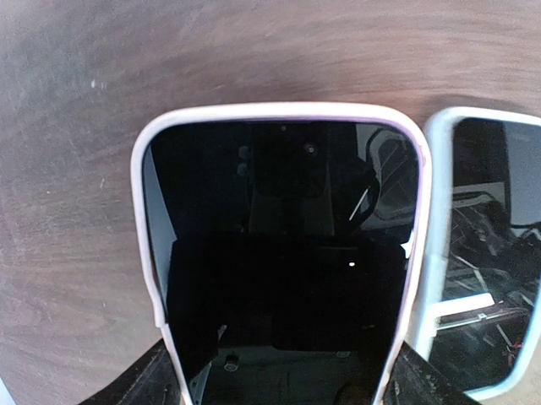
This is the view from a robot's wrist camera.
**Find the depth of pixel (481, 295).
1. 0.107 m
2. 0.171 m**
1

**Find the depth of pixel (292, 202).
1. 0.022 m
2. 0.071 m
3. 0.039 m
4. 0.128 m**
2

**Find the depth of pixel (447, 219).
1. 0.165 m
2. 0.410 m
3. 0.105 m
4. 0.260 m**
3

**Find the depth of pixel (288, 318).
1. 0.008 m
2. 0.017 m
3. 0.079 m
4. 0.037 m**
3

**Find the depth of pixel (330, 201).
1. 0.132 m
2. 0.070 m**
2

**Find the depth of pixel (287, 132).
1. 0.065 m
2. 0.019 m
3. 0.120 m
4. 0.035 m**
1

